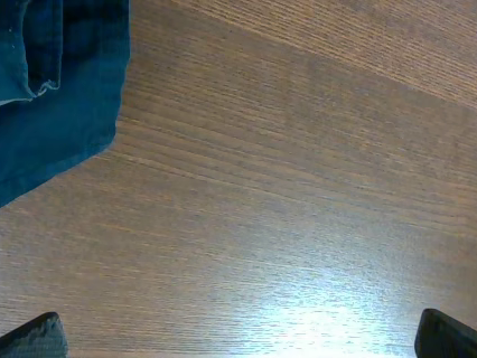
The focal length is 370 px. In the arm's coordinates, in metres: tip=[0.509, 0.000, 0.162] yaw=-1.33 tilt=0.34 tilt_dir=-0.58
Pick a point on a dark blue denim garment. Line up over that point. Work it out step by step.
Dark blue denim garment: at (5, 67)
Going straight down, the gripper lands at: (182, 197)
Offset right in the image ≈ -0.065 m
Offset up in the image ≈ 0.070 m
Image right, in the arm's axes = (cos(yaw), sin(yaw)) = (cos(-1.33), sin(-1.33)) = (0.238, -0.971)
Image up, in the arm's axes = (-sin(yaw), cos(yaw)) = (0.971, 0.238)
Move = offset right × image right + offset up × image up = -0.065 × (0.238, -0.971) + 0.070 × (0.971, 0.238) = (0.053, 0.080) m
Target = tip + move = (0.509, 0.000) + (0.053, 0.080) = (0.562, 0.080) m
Distance to move = √(0.053² + 0.080²) = 0.096 m
Lined up to begin with (within 0.02 m)? 0.096 ≥ 0.02, so no
